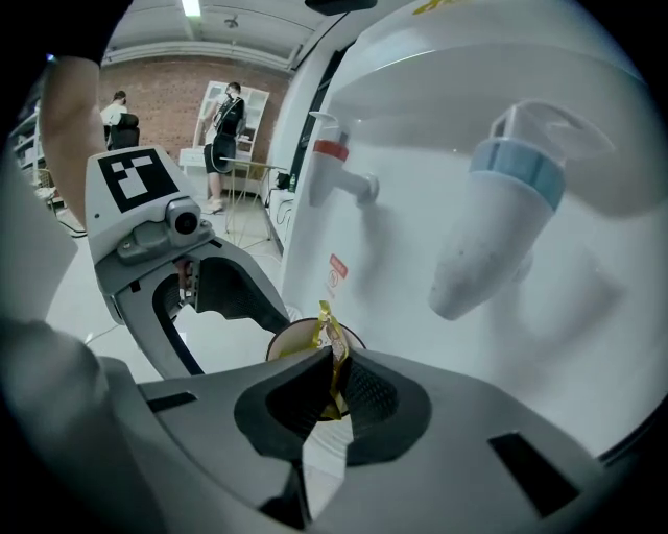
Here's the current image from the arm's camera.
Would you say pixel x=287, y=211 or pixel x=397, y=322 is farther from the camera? Pixel x=287, y=211
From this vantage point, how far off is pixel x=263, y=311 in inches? 5.3 inches
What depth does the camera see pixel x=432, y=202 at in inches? 3.5 inches
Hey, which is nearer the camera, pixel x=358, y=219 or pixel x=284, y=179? Pixel x=358, y=219
